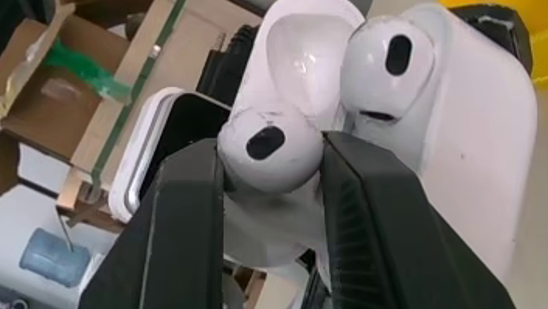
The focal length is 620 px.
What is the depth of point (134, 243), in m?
0.072
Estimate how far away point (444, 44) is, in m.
0.112
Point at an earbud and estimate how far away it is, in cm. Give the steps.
Location: (272, 146)
Endpoints: (219, 148), (322, 148)
Size in pixels = 322 - 219 = 103 px
Physical size ≈ 1.6 cm
Depth = focal length * physical size / size in pixels = 620 * 1.6 / 103 = 9.6 cm
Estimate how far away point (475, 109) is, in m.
0.109
